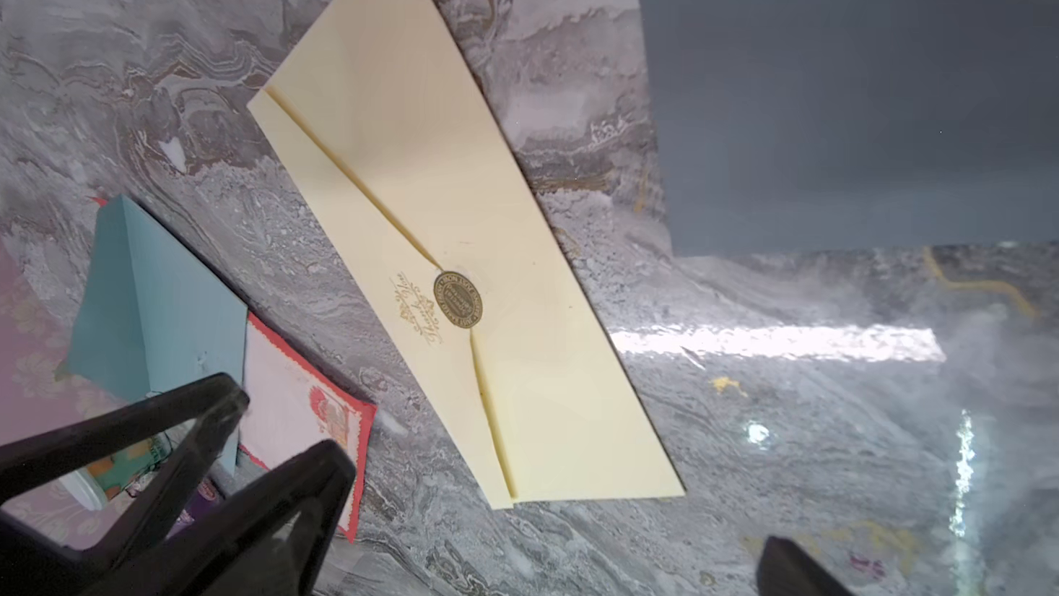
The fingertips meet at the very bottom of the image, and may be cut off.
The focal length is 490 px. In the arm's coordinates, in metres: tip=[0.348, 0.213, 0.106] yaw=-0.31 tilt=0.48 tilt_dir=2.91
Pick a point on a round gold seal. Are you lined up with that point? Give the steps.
Round gold seal: pixel (460, 300)
Going straight down, the gripper lands at: (652, 318)
Gap right in the image ≈ -0.082 m
Gap up in the image ≈ -0.016 m (measured in the arm's xy plane; from this camera angle, the point appears above the landing spot)
Image right, in the arm's axes = (cos(yaw), sin(yaw)) = (cos(-0.31), sin(-0.31)) = (0.952, -0.305)
Image up, in the arm's axes = (-sin(yaw), cos(yaw)) = (0.305, 0.952)
Move = gap right × image right + gap up × image up = -0.082 × (0.952, -0.305) + (-0.016) × (0.305, 0.952) = (-0.083, 0.010) m
New position = tip + move = (0.348, 0.213) + (-0.083, 0.010) = (0.265, 0.223) m
Distance to move = √((-0.083)² + 0.010²) = 0.084 m
Lined up (within 0.02 m)? 0.084 ≥ 0.02, so no
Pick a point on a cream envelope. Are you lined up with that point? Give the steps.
Cream envelope: pixel (373, 116)
Going straight down, the gripper lands at: (652, 318)
Gap right in the image ≈ -0.117 m
Gap up in the image ≈ 0.054 m
Image right, in the arm's axes = (cos(yaw), sin(yaw)) = (cos(-0.31), sin(-0.31)) = (0.952, -0.305)
Image up, in the arm's axes = (-sin(yaw), cos(yaw)) = (0.305, 0.952)
Move = gap right × image right + gap up × image up = -0.117 × (0.952, -0.305) + 0.054 × (0.305, 0.952) = (-0.095, 0.087) m
New position = tip + move = (0.348, 0.213) + (-0.095, 0.087) = (0.253, 0.300) m
Distance to move = √((-0.095)² + 0.087²) = 0.129 m
Lined up (within 0.02 m)? 0.129 ≥ 0.02, so no
